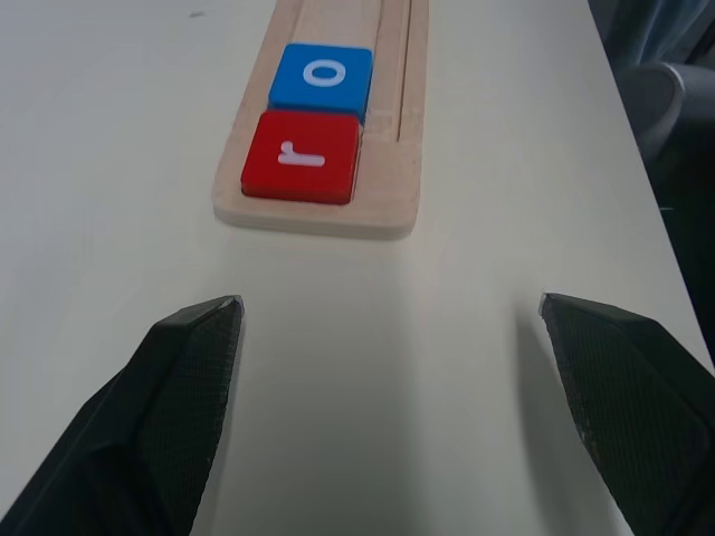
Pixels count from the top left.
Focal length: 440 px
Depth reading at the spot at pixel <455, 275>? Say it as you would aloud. twelve centimetres
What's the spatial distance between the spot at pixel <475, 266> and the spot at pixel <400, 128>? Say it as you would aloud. five centimetres
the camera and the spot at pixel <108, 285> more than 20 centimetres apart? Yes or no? no
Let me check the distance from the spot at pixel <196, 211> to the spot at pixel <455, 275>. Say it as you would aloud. eight centimetres
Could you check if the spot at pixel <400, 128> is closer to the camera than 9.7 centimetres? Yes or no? no
